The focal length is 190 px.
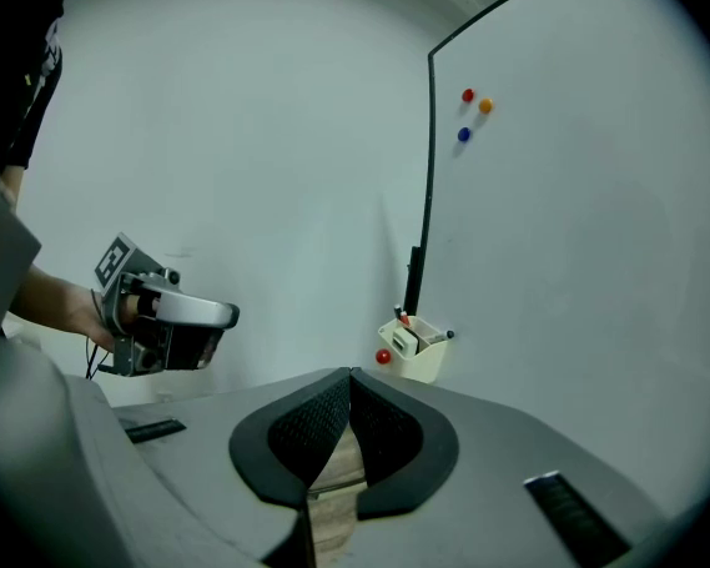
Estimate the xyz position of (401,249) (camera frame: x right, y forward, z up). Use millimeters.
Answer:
(242, 957, 181)

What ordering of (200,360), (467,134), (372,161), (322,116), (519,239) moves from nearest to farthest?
(200,360) < (519,239) < (467,134) < (322,116) < (372,161)

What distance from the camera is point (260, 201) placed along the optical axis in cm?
63.7

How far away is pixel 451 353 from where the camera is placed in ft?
1.10

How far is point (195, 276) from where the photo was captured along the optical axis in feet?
1.96

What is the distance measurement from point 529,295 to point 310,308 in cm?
77.0

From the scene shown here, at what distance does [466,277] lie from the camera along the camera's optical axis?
31.0cm

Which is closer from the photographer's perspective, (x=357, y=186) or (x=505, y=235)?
(x=505, y=235)

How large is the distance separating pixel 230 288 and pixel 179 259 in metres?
0.23

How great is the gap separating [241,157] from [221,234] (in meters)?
0.30

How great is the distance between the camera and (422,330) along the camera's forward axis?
416 mm

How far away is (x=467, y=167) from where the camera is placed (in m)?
0.28

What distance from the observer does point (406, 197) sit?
2.935ft

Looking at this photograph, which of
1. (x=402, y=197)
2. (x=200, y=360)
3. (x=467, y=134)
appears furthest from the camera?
(x=402, y=197)

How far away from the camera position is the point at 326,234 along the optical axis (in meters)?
0.78

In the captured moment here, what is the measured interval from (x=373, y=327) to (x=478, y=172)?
86.4 cm

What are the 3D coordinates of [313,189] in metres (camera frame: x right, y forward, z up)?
(-0.169, 0.707, 0.387)

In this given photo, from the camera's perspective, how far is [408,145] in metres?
0.83

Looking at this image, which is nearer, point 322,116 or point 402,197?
point 322,116

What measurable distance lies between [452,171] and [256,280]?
738 millimetres

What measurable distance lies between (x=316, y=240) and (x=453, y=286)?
58.6 centimetres

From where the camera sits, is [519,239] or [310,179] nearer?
[519,239]

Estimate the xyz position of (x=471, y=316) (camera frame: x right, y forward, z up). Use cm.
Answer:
(20.2, 29.8, -5.8)
